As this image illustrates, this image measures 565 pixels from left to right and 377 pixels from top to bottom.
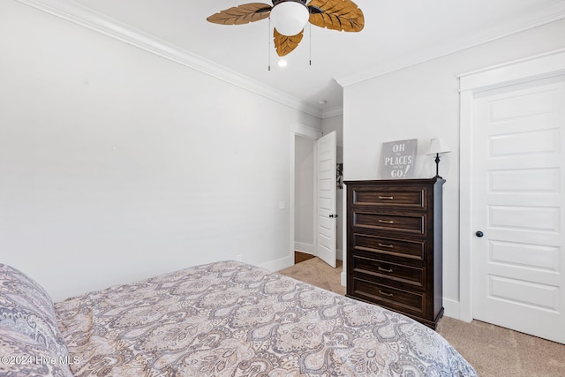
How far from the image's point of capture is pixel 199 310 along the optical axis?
1300mm

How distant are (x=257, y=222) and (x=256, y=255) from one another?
454mm

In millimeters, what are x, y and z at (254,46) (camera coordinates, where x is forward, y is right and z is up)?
(2639, -283, 1446)

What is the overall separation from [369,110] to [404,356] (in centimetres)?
278

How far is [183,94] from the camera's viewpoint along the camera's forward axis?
2801 mm

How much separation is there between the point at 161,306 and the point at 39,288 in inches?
21.8

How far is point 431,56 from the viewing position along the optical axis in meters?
2.68

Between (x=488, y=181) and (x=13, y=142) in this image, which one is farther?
(x=488, y=181)

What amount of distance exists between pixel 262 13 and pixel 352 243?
2.22 metres

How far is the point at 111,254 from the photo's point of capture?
89.5 inches

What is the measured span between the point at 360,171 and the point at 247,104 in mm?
1731

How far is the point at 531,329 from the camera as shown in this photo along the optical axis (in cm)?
222

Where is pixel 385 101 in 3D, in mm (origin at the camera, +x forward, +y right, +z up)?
(3027, 1200, 1020)

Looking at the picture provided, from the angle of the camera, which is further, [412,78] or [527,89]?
[412,78]

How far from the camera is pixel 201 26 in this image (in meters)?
2.33

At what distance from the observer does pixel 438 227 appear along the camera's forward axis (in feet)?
8.02

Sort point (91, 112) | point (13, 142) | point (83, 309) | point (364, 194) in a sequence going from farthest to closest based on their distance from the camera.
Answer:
1. point (364, 194)
2. point (91, 112)
3. point (13, 142)
4. point (83, 309)

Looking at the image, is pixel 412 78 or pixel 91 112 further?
pixel 412 78

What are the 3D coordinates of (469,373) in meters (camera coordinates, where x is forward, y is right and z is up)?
(1.08, 0.77, -0.77)

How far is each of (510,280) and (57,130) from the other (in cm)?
403

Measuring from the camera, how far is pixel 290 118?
4.13 metres

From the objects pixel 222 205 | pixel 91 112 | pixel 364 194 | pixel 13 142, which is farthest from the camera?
pixel 222 205

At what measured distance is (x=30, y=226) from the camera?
74.9 inches
